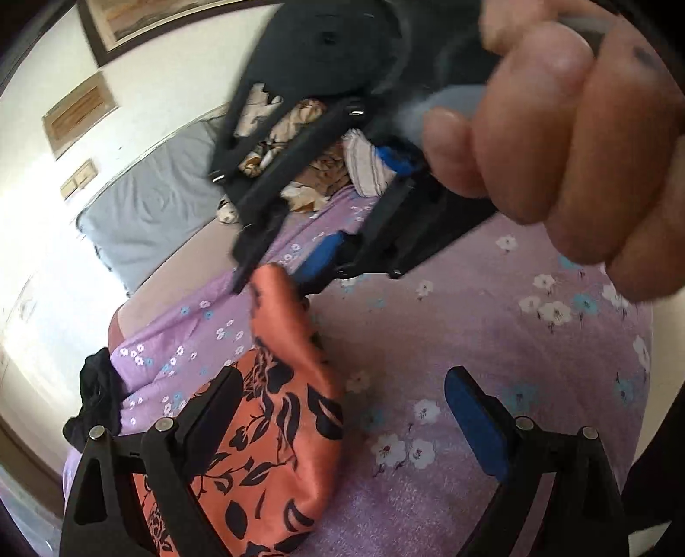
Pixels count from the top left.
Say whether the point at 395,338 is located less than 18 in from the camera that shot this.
Yes.
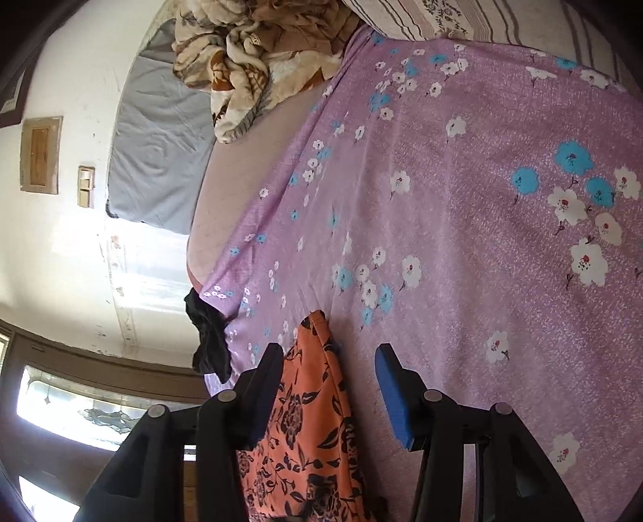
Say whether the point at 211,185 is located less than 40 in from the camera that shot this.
Yes.
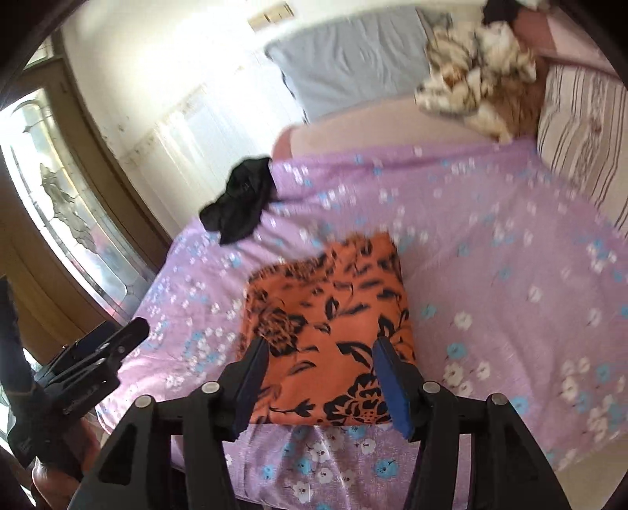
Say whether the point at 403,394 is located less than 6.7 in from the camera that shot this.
Yes.
